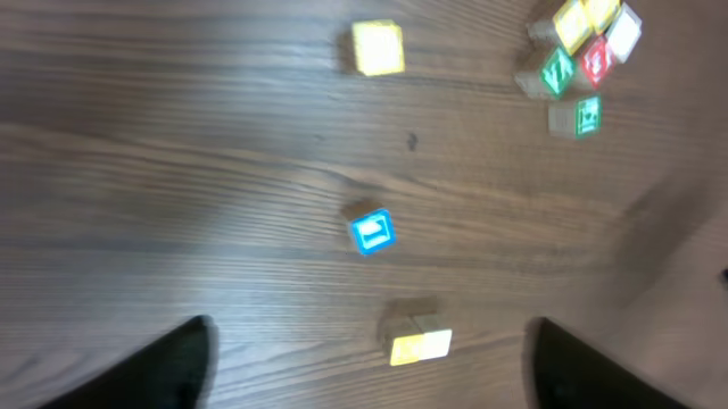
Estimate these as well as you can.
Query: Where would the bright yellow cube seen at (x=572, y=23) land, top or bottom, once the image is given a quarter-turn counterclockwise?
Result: top
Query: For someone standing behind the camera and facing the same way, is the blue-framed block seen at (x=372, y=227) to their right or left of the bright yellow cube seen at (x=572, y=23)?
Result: left
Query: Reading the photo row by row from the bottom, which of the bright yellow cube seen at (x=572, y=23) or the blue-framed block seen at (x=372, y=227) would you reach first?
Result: the blue-framed block
